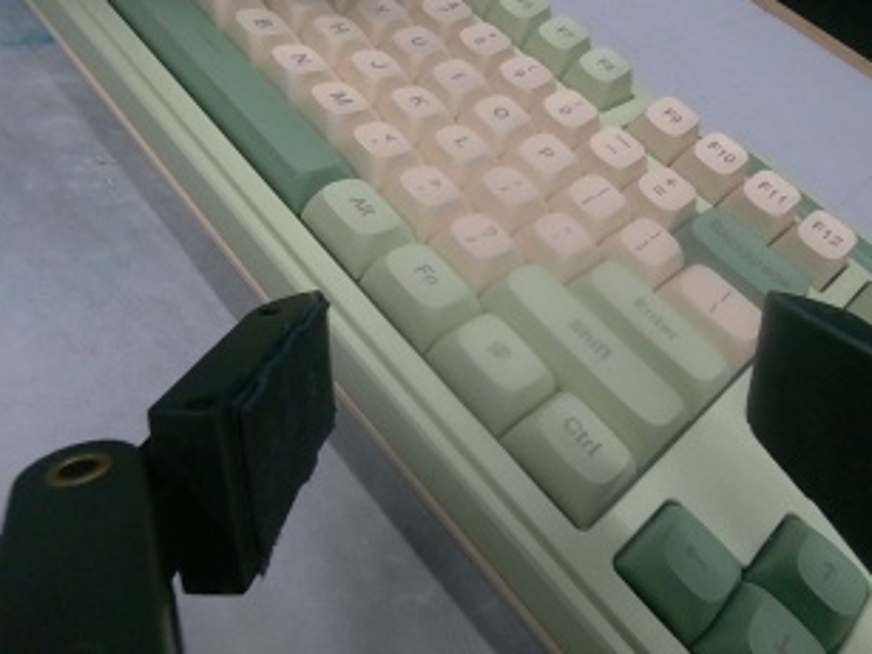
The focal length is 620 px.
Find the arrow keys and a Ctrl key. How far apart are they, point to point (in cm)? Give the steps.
Arrow keys: pixel (805, 581), depth ≈ 11.2 cm
Ctrl key: pixel (572, 453), depth ≈ 11.6 cm
Difference in the image plane ≈ 4.8 cm
Depth difference = 11.6 − 11.2 = 0.4 cm
Straight-line distance = √(difference in the image plane² + depth difference²) = √(4.8² + 0.4²) = 4.8 cm
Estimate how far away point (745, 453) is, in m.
0.134
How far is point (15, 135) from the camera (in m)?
0.163
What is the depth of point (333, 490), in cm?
12.8
